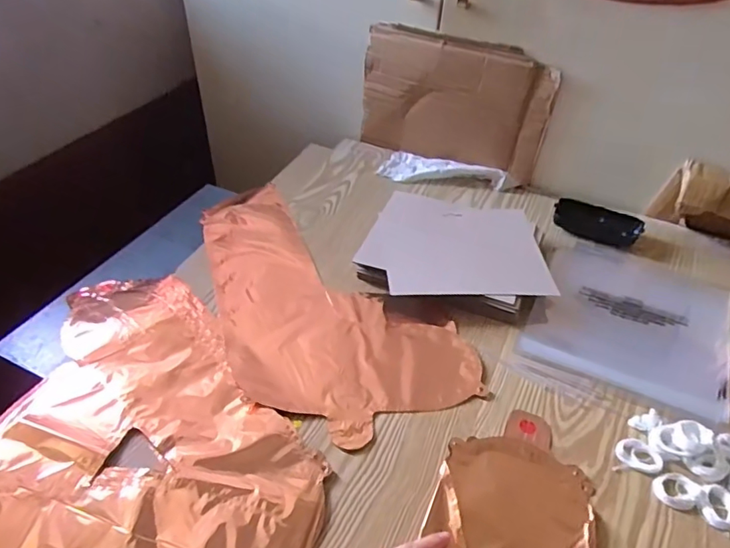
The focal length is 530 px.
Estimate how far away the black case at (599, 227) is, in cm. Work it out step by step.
Edges: (553, 211), (640, 237)
Real size ≈ 12.0 cm
Apparent size = √((640 - 553)² + (237 - 211)²) = 91 px
Depth = focal length · real size / apparent size = 530 · 12.0 / 91 = 69.9 cm
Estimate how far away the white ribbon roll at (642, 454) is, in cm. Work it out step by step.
Edges: (615, 445), (663, 469)
Real size ≈ 4.7 cm
Apparent size = √((663 - 615)² + (469 - 445)²) = 54 px
Depth = focal length · real size / apparent size = 530 · 4.7 / 54 = 46.1 cm
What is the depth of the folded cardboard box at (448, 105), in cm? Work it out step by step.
Edges: (363, 72), (547, 126)
Real size ≈ 27.8 cm
Apparent size = √((547 - 363)² + (126 - 72)²) = 192 px
Depth = focal length · real size / apparent size = 530 · 27.8 / 192 = 76.7 cm
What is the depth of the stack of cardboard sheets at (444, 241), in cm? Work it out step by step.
Edges: (352, 260), (551, 273)
Real size ≈ 24.2 cm
Apparent size = √((551 - 352)² + (273 - 260)²) = 199 px
Depth = focal length · real size / apparent size = 530 · 24.2 / 199 = 64.5 cm
